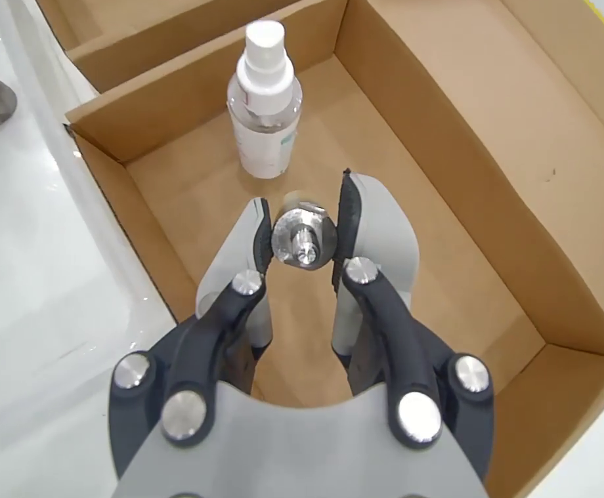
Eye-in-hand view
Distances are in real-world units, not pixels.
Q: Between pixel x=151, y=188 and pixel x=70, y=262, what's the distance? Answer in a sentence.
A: The actual distance between pixel x=151, y=188 and pixel x=70, y=262 is close to 7.7 cm.
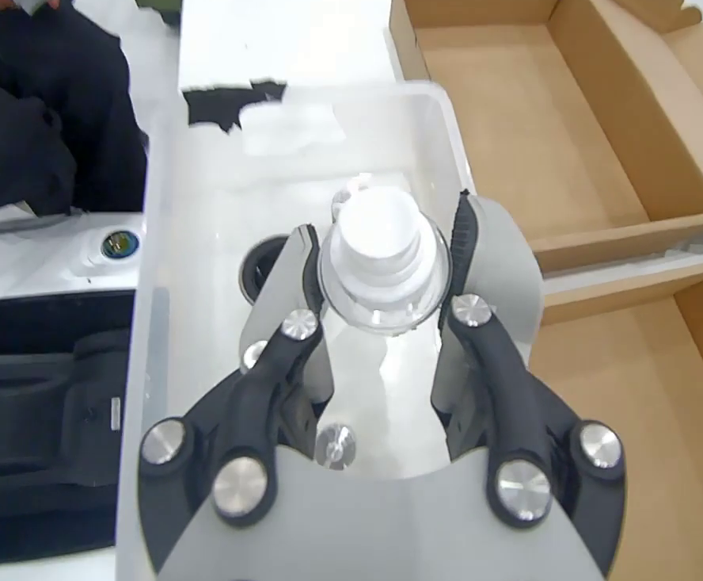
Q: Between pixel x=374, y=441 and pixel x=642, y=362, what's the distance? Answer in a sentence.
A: The actual distance between pixel x=374, y=441 and pixel x=642, y=362 is close to 22.1 cm.
